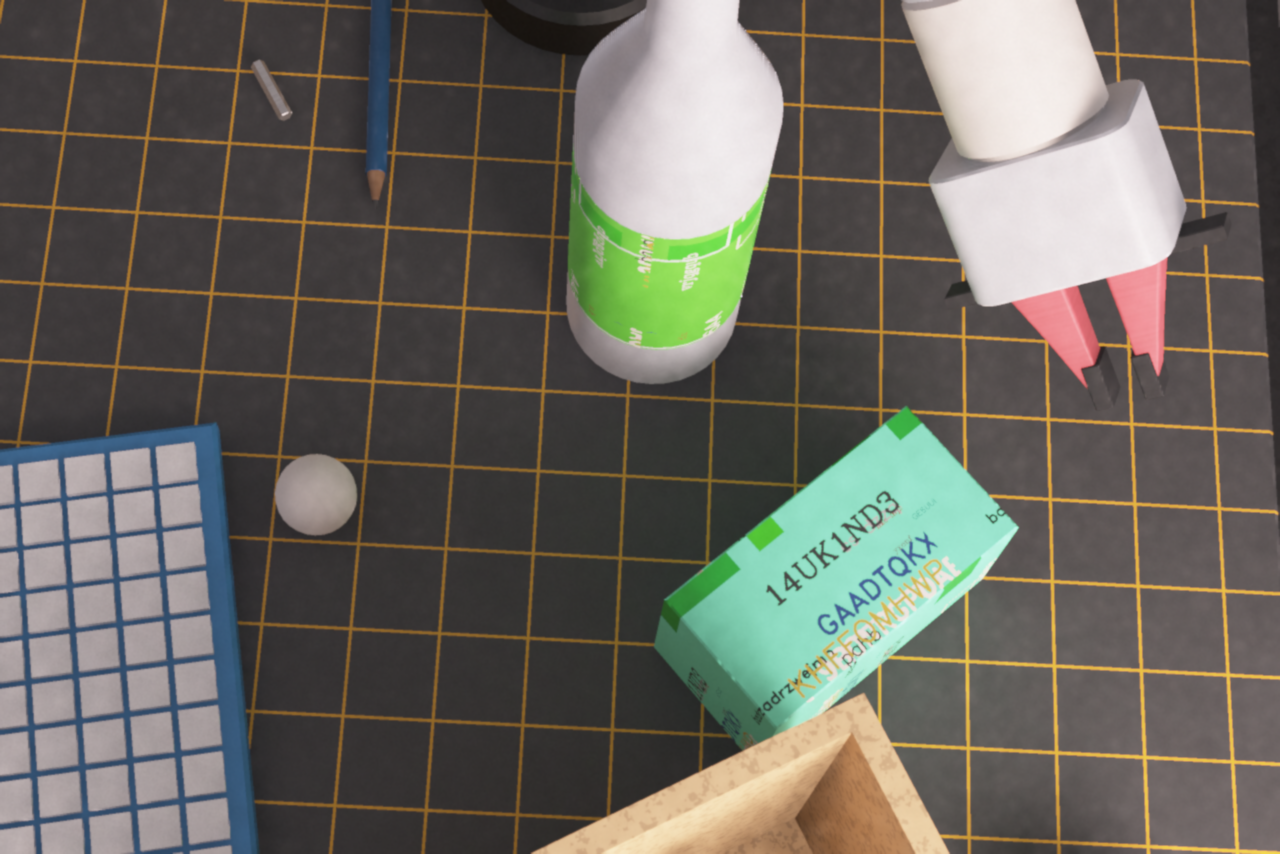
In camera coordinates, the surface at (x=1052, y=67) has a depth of 78.8 centimetres.
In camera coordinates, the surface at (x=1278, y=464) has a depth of 176.4 centimetres.
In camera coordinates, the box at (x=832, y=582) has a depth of 85.1 centimetres.
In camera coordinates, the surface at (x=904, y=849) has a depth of 73.4 centimetres.
